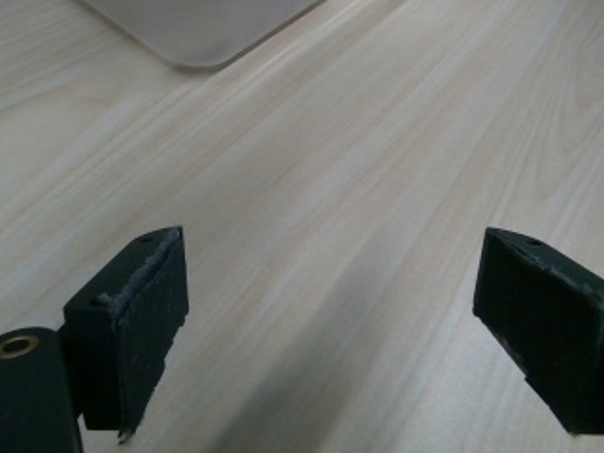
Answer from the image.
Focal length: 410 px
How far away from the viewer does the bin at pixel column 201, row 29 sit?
I'd estimate 19.6 centimetres.
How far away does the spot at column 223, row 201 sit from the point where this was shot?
That's 15.5 centimetres.
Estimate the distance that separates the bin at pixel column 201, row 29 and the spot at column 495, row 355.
Estimated: 19.1 centimetres.
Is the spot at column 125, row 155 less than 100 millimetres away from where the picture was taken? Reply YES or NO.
NO
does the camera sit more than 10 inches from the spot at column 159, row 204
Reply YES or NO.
NO
